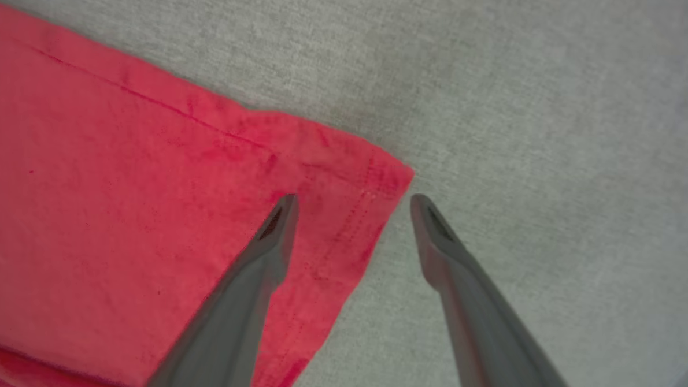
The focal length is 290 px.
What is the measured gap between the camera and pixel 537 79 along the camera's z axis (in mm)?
108

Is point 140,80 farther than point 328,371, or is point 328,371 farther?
point 328,371

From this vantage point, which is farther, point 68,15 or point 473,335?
point 68,15

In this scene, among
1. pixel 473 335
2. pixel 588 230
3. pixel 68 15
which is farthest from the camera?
pixel 588 230

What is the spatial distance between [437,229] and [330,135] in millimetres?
53

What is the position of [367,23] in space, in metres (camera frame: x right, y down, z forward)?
(0.009, -0.062, 0.100)

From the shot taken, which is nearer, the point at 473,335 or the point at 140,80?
the point at 473,335

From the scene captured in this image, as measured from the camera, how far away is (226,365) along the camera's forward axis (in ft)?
0.189

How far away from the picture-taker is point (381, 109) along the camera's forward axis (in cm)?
10.9

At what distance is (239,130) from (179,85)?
26 millimetres

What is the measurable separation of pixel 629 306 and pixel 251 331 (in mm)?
199

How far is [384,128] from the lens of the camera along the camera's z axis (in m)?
0.111

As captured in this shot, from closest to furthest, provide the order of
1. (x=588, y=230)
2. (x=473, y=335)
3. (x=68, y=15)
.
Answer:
(x=473, y=335) → (x=68, y=15) → (x=588, y=230)

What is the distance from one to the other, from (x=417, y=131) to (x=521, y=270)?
86 mm

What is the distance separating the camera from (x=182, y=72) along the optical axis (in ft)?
0.337

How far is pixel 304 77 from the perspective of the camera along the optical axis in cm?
10.4

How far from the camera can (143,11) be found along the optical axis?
0.315 ft

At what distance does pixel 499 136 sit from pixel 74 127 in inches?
6.62

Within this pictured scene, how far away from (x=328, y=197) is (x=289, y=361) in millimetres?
91

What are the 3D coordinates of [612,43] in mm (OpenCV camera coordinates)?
(109, -61, 105)

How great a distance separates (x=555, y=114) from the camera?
11.2 cm

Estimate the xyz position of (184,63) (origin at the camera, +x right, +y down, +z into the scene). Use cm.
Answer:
(-5.8, -4.8, 10.2)

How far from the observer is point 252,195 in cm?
11.7
